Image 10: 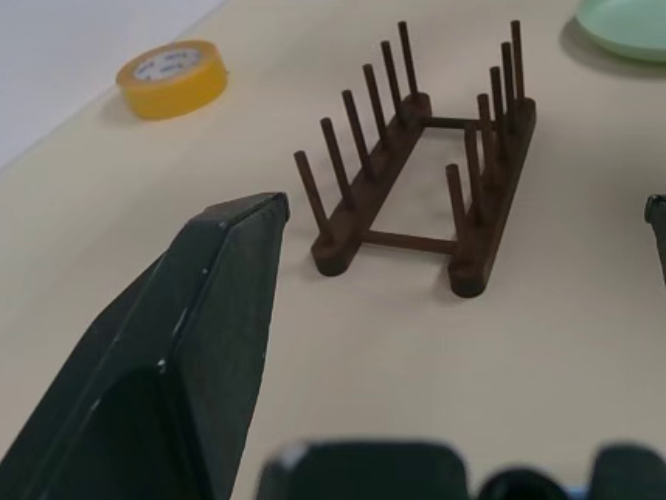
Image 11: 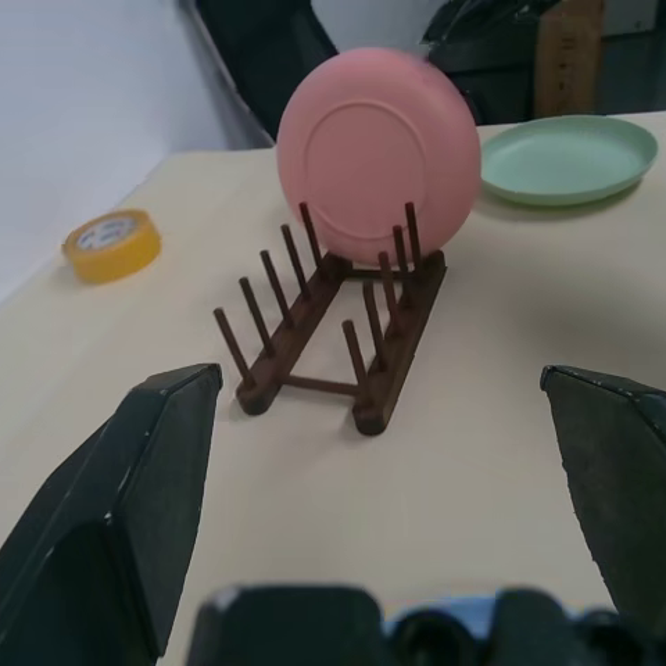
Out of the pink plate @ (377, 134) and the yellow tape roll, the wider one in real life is the pink plate.
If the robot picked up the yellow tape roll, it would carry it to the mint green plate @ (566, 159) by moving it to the right in the frame.
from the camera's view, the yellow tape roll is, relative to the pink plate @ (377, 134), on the left.
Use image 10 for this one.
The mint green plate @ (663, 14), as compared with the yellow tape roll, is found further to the right in the image.
